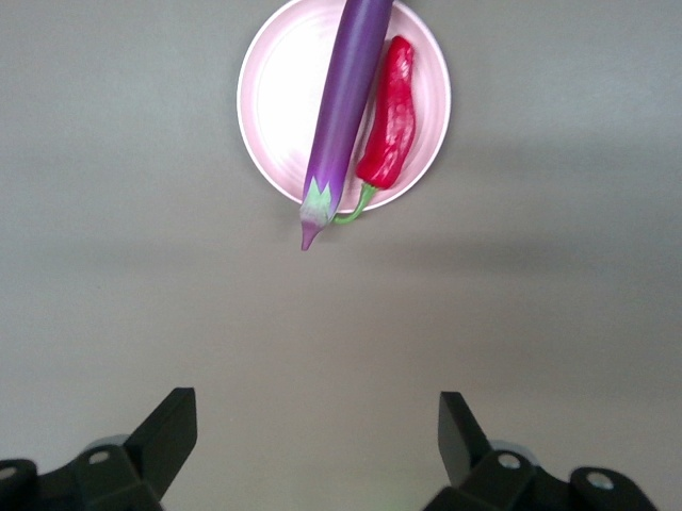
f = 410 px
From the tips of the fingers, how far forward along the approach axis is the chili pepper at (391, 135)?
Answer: About 22.0 centimeters.
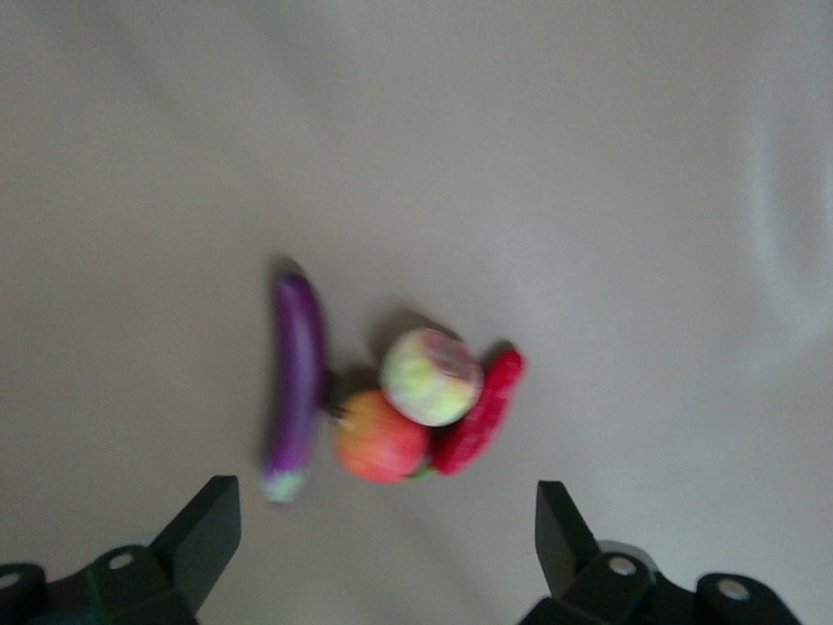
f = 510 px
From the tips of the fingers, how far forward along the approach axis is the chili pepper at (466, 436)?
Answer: About 25.7 centimeters.
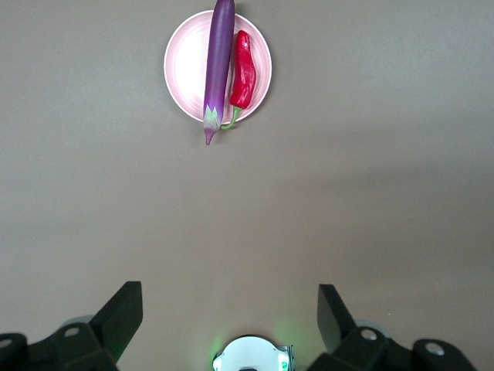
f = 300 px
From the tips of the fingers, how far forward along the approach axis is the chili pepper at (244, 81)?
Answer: About 38.7 centimeters.
